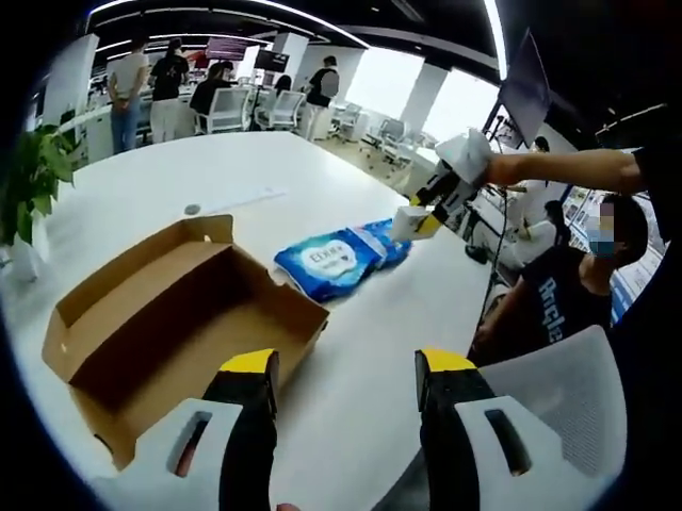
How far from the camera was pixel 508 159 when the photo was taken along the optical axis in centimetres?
27.3

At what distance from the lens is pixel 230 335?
0.837 ft

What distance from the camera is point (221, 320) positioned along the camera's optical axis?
0.264m

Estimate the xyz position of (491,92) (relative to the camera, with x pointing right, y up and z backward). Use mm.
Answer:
(2955, 3357, -3042)

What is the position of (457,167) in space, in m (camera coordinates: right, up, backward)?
(0.155, 0.123, -0.278)

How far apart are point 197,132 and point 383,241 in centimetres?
279.5

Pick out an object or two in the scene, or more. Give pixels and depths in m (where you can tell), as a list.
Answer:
- shoe box (171,320): 0.198 m
- mesh chair (554,388)

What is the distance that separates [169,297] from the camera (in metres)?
0.187

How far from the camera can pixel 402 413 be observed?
24.9 cm

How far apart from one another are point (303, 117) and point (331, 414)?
3730 millimetres

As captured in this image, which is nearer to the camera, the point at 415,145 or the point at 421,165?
the point at 421,165

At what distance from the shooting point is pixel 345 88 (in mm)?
4539

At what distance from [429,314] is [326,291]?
0.713ft

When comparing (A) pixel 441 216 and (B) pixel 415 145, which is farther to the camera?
(B) pixel 415 145

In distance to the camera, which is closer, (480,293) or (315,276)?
(315,276)

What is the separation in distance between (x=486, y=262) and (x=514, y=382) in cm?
52.5

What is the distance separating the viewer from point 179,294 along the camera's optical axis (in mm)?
201

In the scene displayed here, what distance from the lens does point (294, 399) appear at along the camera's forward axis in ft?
0.748
